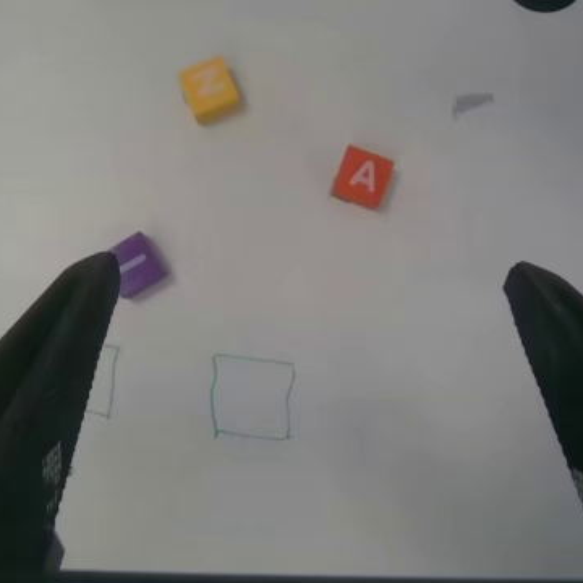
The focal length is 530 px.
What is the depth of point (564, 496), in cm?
32.6
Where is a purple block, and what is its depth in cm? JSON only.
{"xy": [143, 272], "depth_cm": 31.3}
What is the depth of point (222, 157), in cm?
33.3
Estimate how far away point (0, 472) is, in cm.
7.7
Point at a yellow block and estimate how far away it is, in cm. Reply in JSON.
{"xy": [208, 86], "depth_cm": 31.9}
